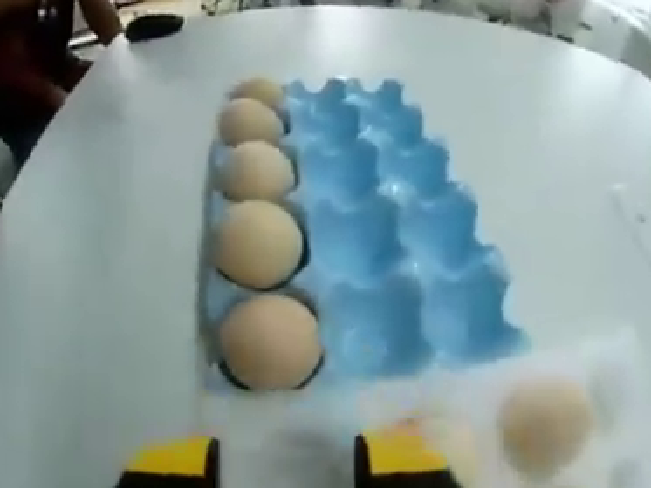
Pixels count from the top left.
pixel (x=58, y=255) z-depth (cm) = 20.2
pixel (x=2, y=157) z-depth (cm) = 50.6
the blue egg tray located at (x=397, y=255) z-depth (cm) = 17.5
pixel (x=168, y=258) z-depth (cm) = 20.2
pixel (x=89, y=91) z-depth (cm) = 35.3
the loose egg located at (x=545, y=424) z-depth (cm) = 11.1
